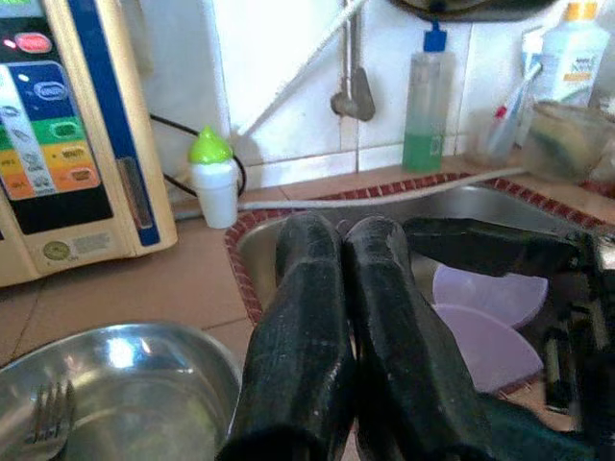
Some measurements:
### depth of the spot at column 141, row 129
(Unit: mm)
approximately 335 mm

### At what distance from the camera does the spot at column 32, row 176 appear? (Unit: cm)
approximately 31 cm

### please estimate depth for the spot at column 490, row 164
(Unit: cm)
approximately 62 cm

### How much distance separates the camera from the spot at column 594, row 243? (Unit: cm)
approximately 18 cm

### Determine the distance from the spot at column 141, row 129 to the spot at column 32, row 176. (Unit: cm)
approximately 9 cm

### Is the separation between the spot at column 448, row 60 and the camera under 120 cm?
yes

